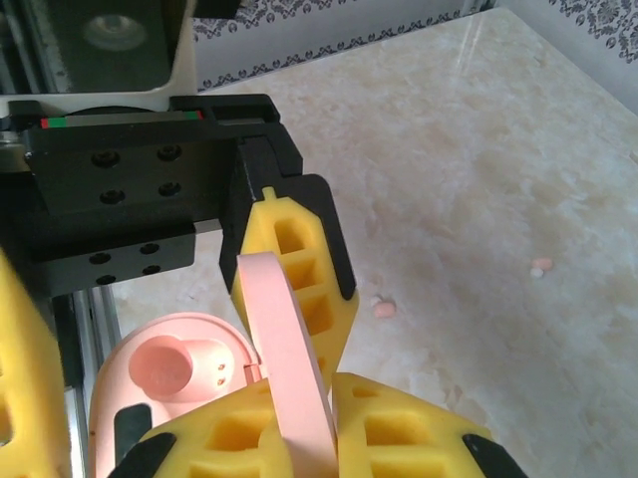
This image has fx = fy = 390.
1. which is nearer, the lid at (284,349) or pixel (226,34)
The lid at (284,349)
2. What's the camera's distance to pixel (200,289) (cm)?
41.6cm
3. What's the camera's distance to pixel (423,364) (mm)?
373mm
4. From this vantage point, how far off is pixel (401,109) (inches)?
21.6in
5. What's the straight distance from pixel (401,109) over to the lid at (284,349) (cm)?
53.7cm
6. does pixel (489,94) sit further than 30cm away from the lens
Yep
